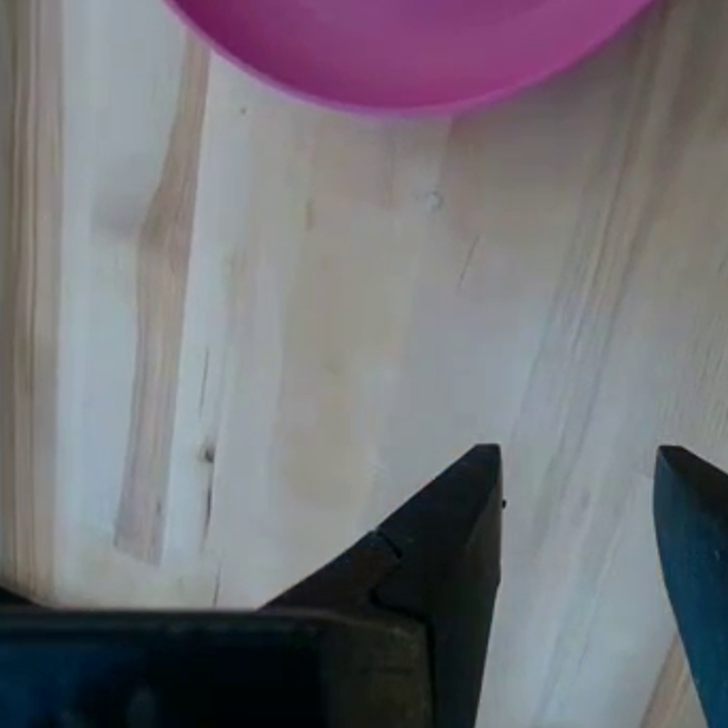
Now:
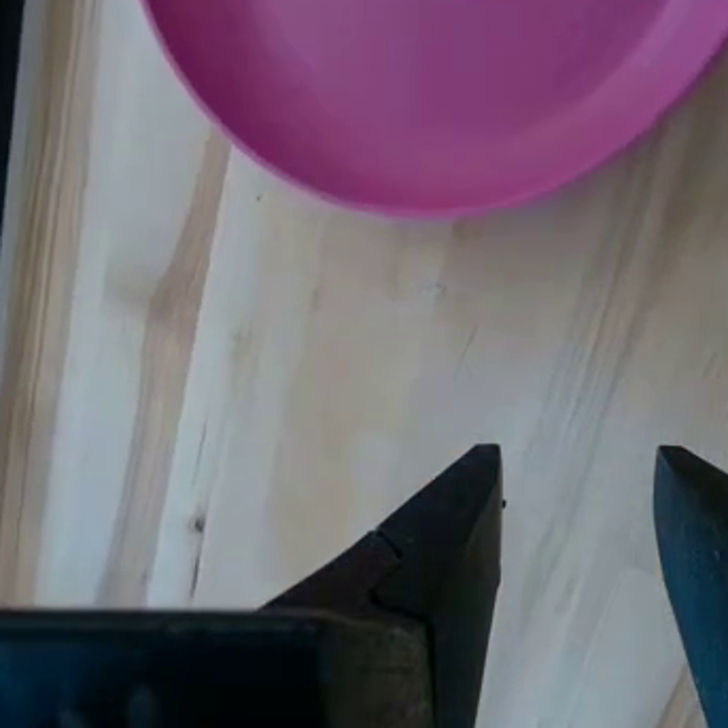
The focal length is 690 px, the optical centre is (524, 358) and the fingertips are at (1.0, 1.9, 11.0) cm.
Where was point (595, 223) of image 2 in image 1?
[596, 123]
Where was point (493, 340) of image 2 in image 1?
[493, 256]
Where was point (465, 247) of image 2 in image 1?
[461, 150]
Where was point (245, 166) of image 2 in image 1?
[225, 73]
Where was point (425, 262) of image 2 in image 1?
[420, 167]
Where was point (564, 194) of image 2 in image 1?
[564, 86]
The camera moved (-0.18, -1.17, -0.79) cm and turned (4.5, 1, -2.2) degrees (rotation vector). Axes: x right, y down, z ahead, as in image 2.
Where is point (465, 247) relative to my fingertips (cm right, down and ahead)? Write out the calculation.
Same point in image 1: (461, 150)
Lens distortion: small
Corrected for the turn = (461, 150) rotated by (-4.5, -1, 2.2) degrees = (457, 205)
Parallax in y = 205 - 247 = -42 px
Pixels from centre = 205 - 358 = -153 px
Depth = (focal length * move down - pixels from centre * move ahead) / parallax = (690 * (-1.17) - (-153) * (-0.79)) / (-42) = (-807.3 - 120.87) / (-42) = -928.17 / (-42) = 22.1 cm
Right of the camera = (x - centre x) * depth / focal length = (465 - 524) * 22.1 / 690 = -1.9 cm
Down from the camera = (y - centre y) * depth / focal length = (247 - 358) * 22.1 / 690 = -3.6 cm
From the fingertips = (right, down, depth) - fingertips = (-1.9, -3.6, 22.1) - (1.0, 1.9, 11.0) = (-2.9, -5.5, 11.1) cm
Between the fingers? no
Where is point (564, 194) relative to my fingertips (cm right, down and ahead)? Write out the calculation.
Same point in image 1: (564, 86)
Lens distortion: small
Corrected for the turn = (564, 86) rotated by (-4.5, -1, 2.2) degrees = (560, 149)
Parallax in y = 149 - 194 = -45 px
Pixels from centre = 149 - 358 = -209 px
Depth = (focal length * move down - pixels from centre * move ahead) / parallax = (690 * (-1.17) - (-209) * (-0.79)) / (-45) = (-807.3 - 165.11) / (-45) = -972.41 / (-45) = 21.6 cm
Right of the camera = (x - centre x) * depth / focal length = (564 - 524) * 21.6 / 690 = 1.3 cm
Down from the camera = (y - centre y) * depth / focal length = (194 - 358) * 21.6 / 690 = -5.1 cm
From the fingertips = (right, down, depth) - fingertips = (1.3, -5.1, 21.6) - (1.0, 1.9, 11.0) = (0.3, -7.0, 10.6) cm
Between the fingers? no
